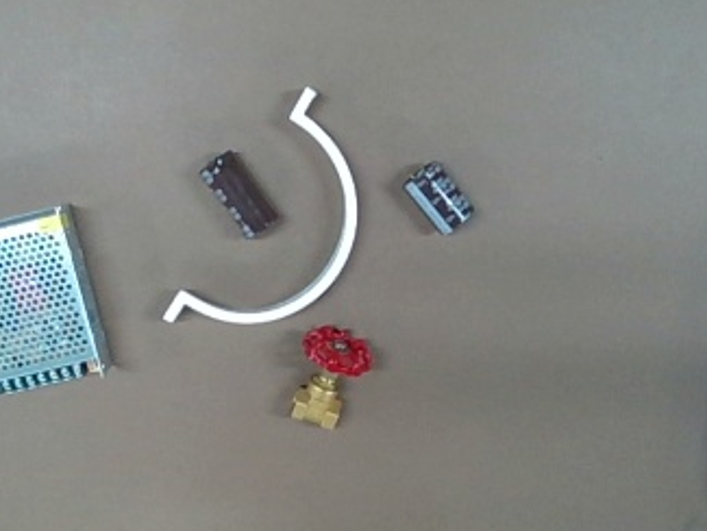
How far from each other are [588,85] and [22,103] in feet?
1.361

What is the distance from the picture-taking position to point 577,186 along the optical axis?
649mm

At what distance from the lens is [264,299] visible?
25.19 inches

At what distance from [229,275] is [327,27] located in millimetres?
196

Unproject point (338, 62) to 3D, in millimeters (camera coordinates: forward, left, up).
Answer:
(620, 13, 148)

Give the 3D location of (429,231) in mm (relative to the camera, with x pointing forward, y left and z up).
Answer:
(644, -54, 25)

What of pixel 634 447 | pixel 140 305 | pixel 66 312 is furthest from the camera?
pixel 634 447

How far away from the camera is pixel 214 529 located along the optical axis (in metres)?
0.663

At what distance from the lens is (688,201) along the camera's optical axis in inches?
25.92

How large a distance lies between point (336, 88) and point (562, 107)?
6.48 inches

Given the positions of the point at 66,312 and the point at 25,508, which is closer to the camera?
the point at 66,312

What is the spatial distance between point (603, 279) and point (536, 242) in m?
0.059

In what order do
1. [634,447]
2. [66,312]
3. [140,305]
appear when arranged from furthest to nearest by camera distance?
[634,447] → [140,305] → [66,312]

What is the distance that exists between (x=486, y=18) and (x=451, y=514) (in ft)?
1.239

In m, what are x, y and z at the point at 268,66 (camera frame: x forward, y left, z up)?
(0.616, 0.063, 0.145)

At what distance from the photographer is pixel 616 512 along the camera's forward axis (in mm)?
690

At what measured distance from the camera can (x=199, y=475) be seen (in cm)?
65.5

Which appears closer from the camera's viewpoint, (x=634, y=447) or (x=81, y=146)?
(x=81, y=146)

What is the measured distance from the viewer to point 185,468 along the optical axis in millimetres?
653

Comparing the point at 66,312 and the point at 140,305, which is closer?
the point at 66,312

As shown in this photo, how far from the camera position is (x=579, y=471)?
682 millimetres

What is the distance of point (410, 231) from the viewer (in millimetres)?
643

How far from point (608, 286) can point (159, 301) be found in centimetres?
33.7
